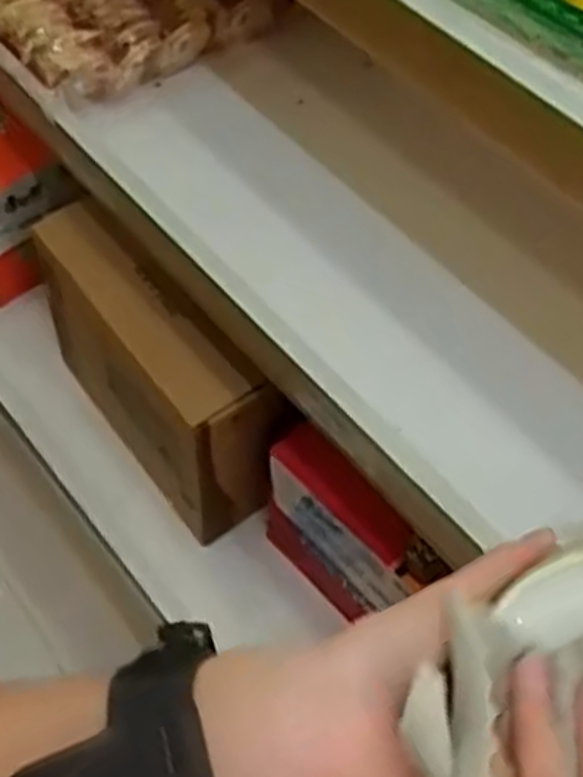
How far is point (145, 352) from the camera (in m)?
1.088
